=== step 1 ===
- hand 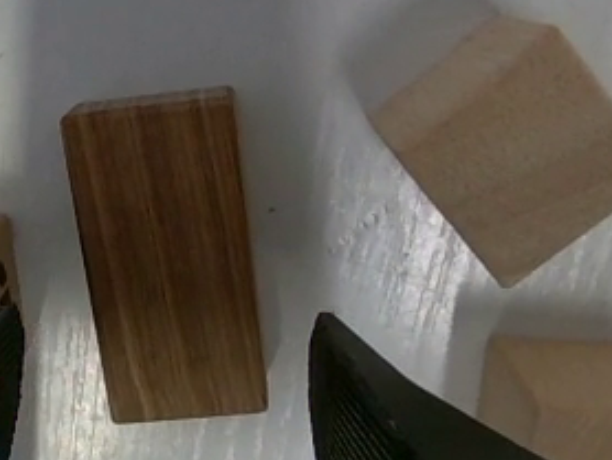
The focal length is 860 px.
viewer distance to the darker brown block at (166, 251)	150 mm
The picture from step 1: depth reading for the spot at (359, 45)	156 mm
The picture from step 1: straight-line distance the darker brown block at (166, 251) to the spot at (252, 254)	21 mm
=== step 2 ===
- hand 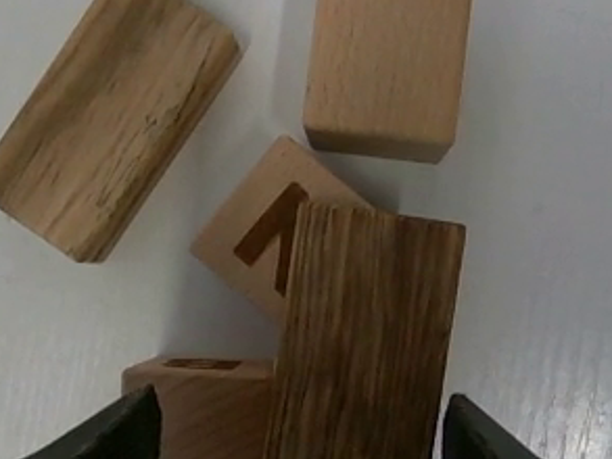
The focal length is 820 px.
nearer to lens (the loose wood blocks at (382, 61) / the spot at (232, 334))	the loose wood blocks at (382, 61)
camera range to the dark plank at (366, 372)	142 mm
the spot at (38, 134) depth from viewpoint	180 mm
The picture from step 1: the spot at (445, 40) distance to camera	157 mm
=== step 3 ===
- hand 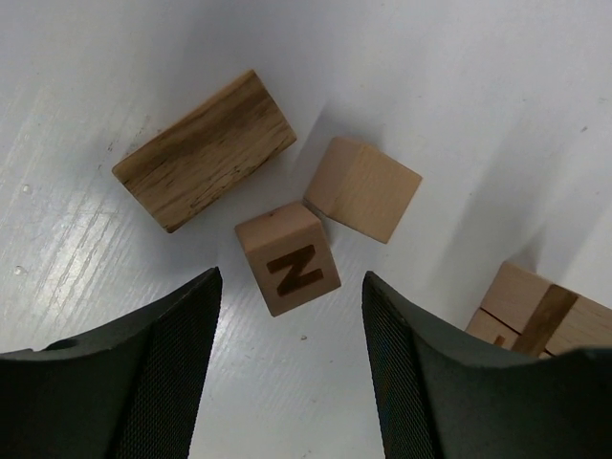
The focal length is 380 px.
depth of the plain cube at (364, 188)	137 mm
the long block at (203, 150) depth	131 mm
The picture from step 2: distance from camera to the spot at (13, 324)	192 mm
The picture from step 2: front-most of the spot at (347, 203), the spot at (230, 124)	the spot at (347, 203)
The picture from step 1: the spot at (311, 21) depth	154 mm
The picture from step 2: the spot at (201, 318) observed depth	189 mm
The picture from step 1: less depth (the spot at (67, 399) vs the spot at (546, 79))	the spot at (546, 79)
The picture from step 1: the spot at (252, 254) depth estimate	166 mm
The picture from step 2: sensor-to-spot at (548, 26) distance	188 mm
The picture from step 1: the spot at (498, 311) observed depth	173 mm
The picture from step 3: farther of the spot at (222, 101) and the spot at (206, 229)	the spot at (206, 229)
